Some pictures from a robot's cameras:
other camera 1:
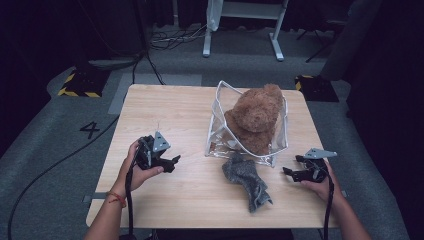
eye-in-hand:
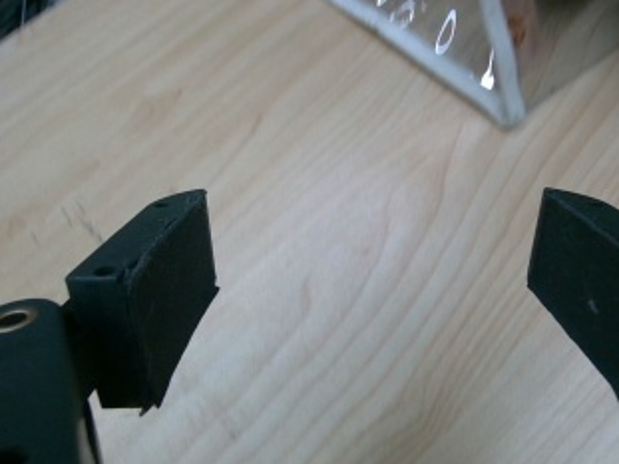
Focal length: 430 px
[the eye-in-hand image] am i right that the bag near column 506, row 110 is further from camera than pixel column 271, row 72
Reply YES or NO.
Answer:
NO
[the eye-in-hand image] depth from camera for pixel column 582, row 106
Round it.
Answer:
About 20 centimeters
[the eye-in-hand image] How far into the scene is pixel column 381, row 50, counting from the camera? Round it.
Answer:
About 26 centimeters
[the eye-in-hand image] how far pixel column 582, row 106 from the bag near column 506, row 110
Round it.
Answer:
About 4 centimeters
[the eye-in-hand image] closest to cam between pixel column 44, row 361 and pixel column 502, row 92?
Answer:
Pixel column 44, row 361
